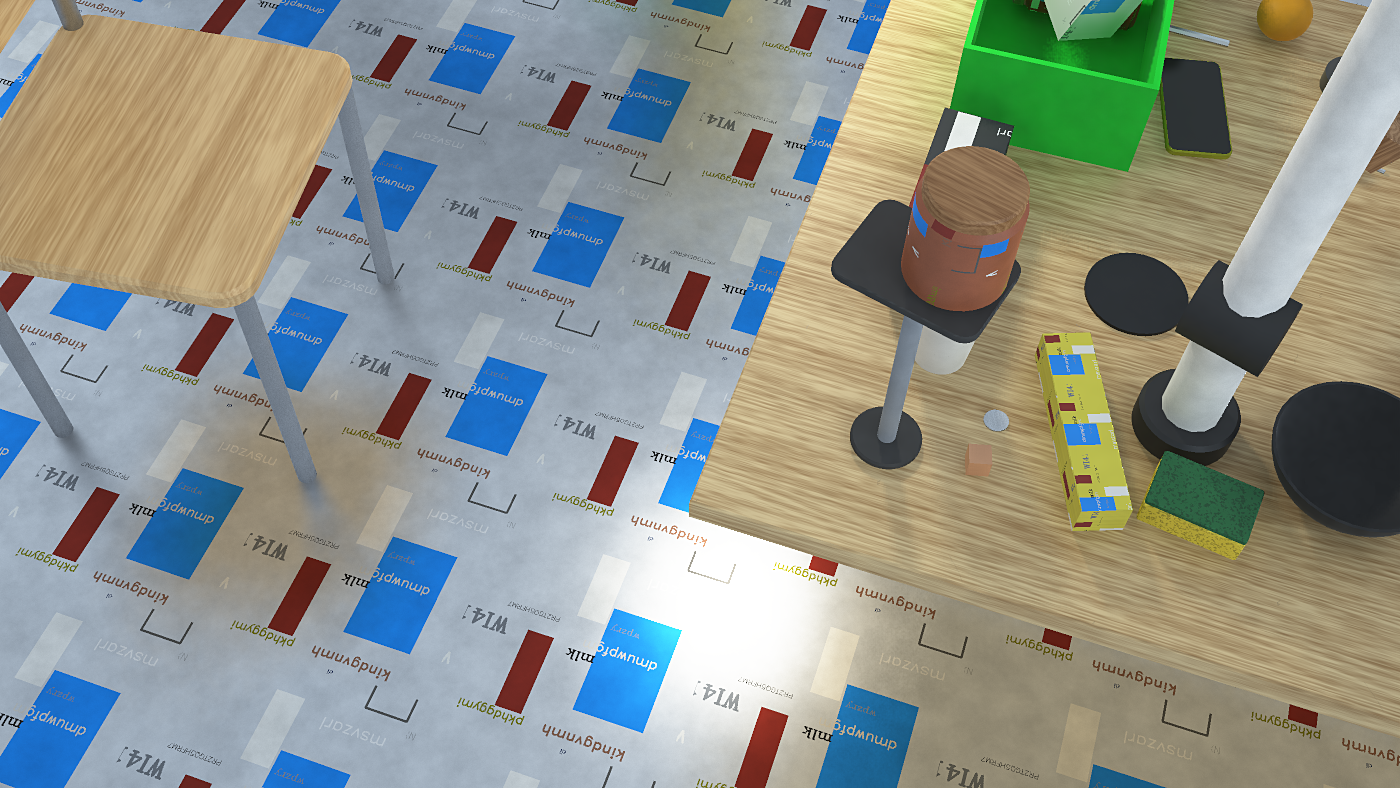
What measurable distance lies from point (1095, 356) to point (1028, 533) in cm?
19.2

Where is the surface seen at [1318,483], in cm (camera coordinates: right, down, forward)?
(57.2, 8.3, 139.4)

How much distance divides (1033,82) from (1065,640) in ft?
2.884

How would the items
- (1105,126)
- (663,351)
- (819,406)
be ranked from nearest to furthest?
1. (819,406)
2. (1105,126)
3. (663,351)

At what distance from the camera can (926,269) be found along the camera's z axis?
1.146 metres

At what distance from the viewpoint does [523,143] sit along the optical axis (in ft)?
8.554

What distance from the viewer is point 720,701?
2.039 metres

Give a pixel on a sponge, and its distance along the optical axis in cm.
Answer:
(1201, 505), 134.1 cm

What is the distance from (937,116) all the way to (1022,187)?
0.565 metres

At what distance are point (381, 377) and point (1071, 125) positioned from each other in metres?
1.179

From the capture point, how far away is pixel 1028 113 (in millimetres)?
1588

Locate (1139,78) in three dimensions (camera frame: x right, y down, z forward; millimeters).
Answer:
(491, -352, 1683)

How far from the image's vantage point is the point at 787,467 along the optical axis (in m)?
1.393

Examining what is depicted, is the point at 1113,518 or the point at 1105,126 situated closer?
the point at 1113,518

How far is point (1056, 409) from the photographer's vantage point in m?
1.401

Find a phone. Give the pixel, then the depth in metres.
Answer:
(1194,109), 1.658 metres

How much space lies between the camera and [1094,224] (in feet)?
5.153

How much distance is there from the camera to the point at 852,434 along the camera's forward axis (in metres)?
1.406

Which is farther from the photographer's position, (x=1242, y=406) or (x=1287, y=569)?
(x=1242, y=406)
